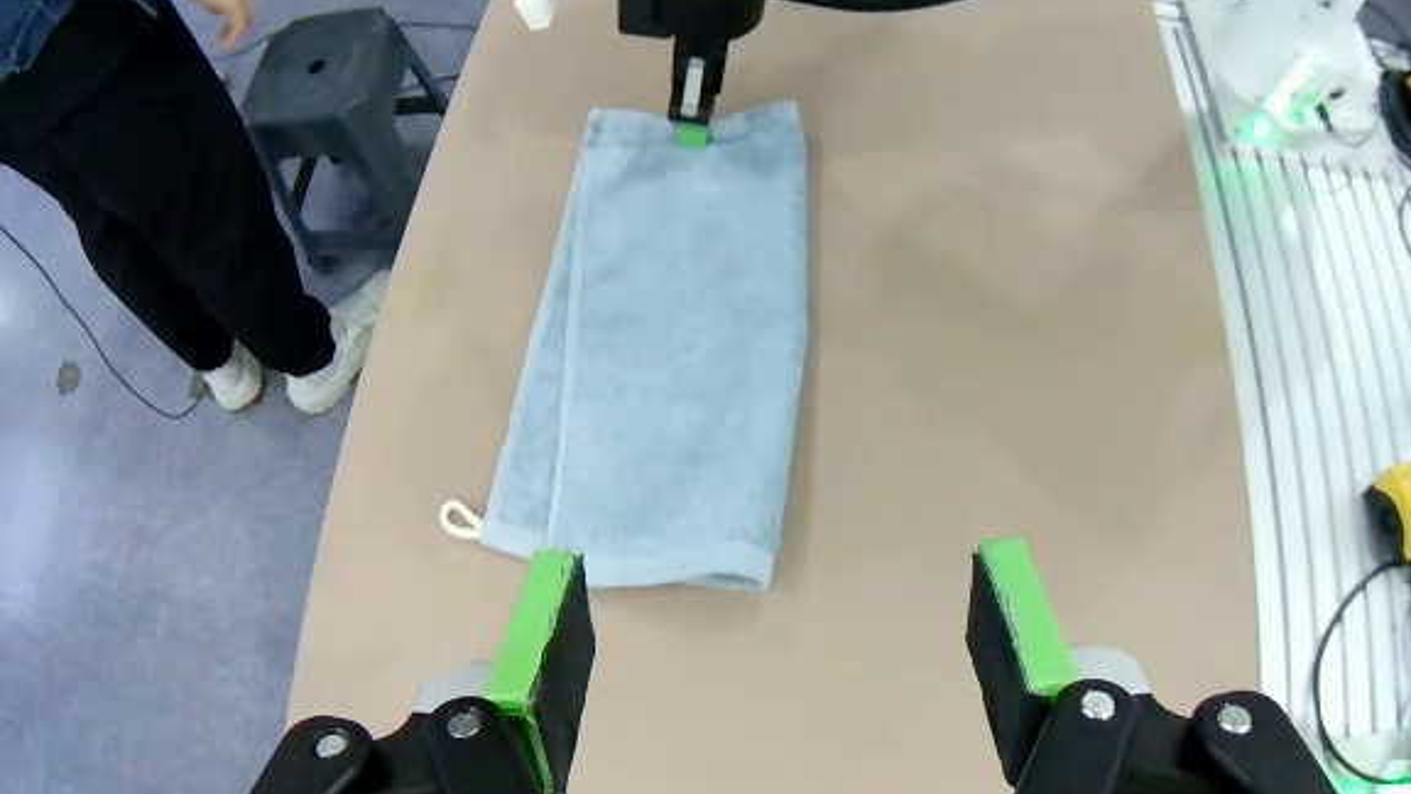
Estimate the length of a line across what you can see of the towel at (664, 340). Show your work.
Actual span ≈ 18.0 cm
Opposite edges: (537, 323), (804, 360)
Apparent span = √((804 - 537)² + (360 - 323)²) = 270 px
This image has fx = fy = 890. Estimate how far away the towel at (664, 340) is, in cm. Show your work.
Distance = focal length × actual span / apparent span = 890 × 18.0 / 270 = 59.3 cm
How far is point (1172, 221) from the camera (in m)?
0.625
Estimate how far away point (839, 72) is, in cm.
68.2
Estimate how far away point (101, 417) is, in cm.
147.7
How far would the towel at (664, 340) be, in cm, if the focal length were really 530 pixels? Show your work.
Distance = focal length × actual span / apparent span = 530 × 18.0 / 270 = 35.3 cm
